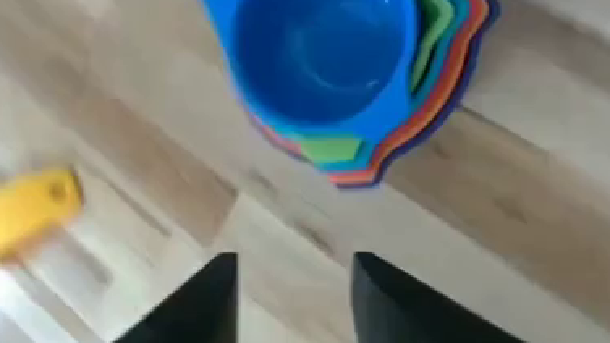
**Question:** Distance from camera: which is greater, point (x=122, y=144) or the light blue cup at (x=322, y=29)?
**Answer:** Farther: point (x=122, y=144)

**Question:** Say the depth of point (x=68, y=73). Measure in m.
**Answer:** That's 0.288 meters.

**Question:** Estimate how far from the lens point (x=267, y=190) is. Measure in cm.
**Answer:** 25.1 centimeters.

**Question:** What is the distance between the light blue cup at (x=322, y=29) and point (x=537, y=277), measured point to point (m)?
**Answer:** Around 0.129 meters, point to point.

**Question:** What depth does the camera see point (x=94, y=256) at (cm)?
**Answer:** It's 29.8 centimeters away.

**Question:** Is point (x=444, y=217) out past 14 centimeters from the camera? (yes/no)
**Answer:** Yes

